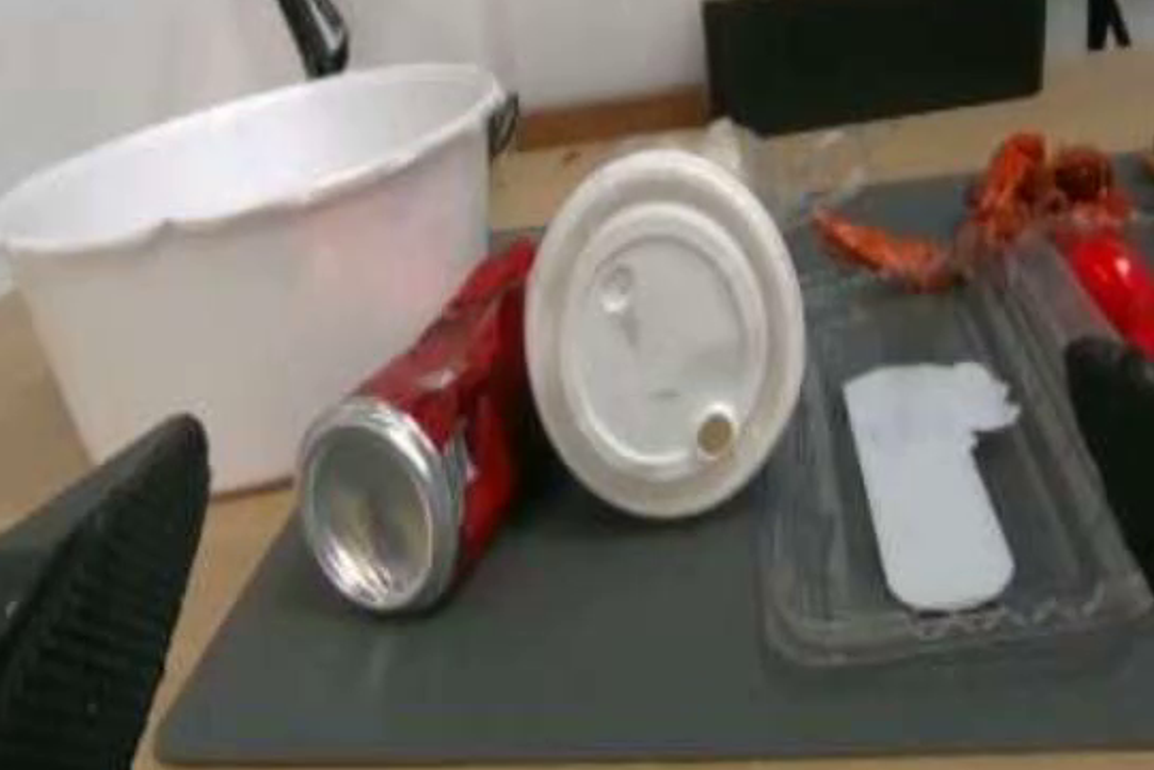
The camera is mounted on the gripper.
- How far off is the white-lidded blue cup from the red soda can? (in mm) A rough figure will do.
= 78
- With the gripper opened to 40 mm, will the white-lidded blue cup fit between the fingers?
= nope
- I want to know how far the red soda can is from the camera. (in mm) A rough figure will do.
= 312
